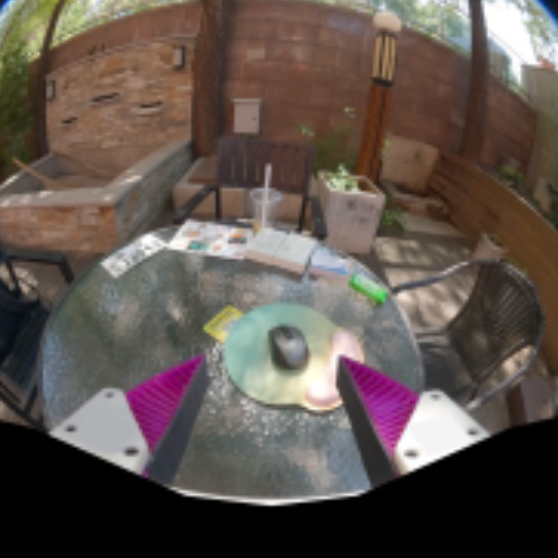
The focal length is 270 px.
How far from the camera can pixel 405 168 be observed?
3133 mm

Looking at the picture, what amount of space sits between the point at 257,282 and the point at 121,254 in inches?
14.60

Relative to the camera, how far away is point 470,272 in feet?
6.83

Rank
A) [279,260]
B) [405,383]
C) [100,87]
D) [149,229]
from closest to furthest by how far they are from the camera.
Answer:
[405,383], [279,260], [149,229], [100,87]

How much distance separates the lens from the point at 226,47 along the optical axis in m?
2.31

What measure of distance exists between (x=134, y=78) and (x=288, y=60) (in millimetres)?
1941

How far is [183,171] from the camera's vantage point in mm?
2732

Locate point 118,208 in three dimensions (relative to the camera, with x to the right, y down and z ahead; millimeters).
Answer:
(-1096, -470, 1564)

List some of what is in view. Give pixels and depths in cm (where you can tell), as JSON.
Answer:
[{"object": "mouse", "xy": [288, 349], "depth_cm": 42.9}, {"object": "disc-shaped mat", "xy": [260, 371], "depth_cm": 43.3}, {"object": "round glass table", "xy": [112, 349]}]

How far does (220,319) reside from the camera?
0.51 meters

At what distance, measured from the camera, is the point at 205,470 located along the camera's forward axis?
0.962 feet

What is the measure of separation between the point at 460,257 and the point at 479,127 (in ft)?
5.79

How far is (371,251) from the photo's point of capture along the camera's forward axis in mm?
2115

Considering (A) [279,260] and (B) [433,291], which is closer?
(A) [279,260]

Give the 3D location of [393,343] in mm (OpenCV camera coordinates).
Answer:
(229, 133, 499)

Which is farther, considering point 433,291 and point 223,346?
point 433,291

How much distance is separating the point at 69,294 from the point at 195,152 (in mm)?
2977

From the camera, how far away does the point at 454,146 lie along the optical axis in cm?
295.9
